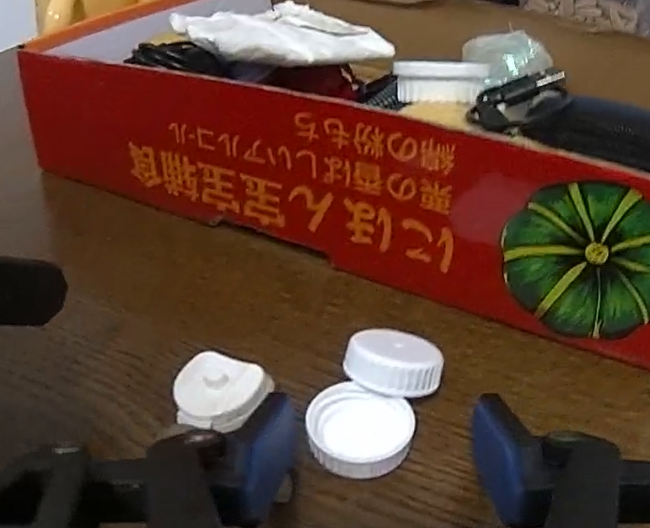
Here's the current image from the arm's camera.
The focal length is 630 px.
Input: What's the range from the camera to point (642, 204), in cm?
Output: 16.7 centimeters
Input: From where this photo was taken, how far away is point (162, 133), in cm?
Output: 25.7 centimeters
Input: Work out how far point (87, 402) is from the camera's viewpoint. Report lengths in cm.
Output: 18.9 centimeters
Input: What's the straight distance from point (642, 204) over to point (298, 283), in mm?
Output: 130 millimeters
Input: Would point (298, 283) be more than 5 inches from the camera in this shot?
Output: yes
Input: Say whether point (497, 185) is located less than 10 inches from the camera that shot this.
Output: yes
